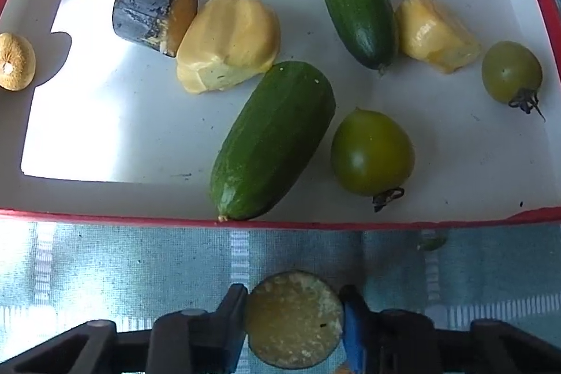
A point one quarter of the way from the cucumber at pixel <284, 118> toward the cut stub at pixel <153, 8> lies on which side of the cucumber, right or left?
left
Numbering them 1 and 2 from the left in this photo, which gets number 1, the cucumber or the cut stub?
the cut stub
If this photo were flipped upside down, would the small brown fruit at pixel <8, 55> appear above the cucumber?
no
